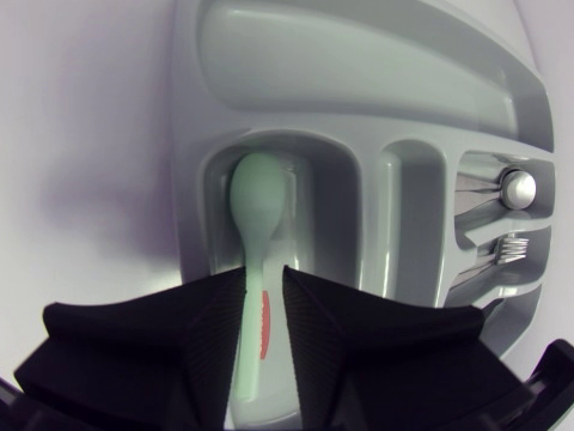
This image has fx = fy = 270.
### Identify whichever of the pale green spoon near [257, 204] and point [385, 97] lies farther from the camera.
Point [385, 97]

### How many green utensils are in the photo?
Just one

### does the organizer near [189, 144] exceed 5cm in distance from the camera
Yep

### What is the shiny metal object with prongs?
A fork

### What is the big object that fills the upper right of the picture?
It is a grey cutlery tray with several compartments.

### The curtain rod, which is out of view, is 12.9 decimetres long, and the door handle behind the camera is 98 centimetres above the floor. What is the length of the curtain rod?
12.9 decimetres

